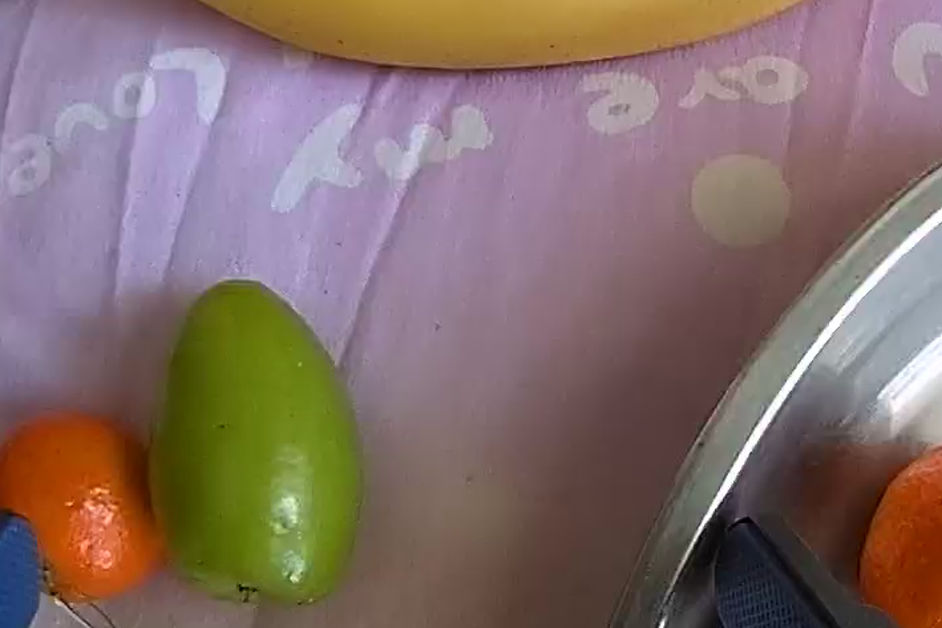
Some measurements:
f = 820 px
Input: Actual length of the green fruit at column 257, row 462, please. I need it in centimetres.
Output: 5.4 centimetres.
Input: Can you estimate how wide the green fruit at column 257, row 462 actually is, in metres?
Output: I'd say 0.035 metres.
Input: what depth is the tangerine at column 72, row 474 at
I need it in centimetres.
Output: Somewhere near 13.3 centimetres.
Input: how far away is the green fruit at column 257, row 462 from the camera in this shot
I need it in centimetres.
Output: I'd say 12.6 centimetres.
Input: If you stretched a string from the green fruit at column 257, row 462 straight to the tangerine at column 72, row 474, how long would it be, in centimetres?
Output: Looks like 3.5 centimetres.
